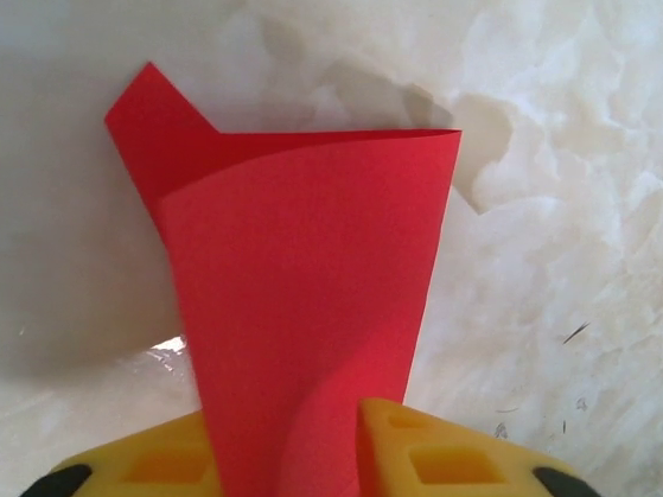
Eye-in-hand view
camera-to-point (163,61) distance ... 7.9 cm.
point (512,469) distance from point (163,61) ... 8.4 cm.
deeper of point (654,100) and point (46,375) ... Point (654,100).
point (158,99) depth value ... 8.0 cm.
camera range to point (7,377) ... 8.7 cm.
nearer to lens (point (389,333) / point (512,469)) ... Point (512,469).
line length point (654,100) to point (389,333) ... 11.4 cm.
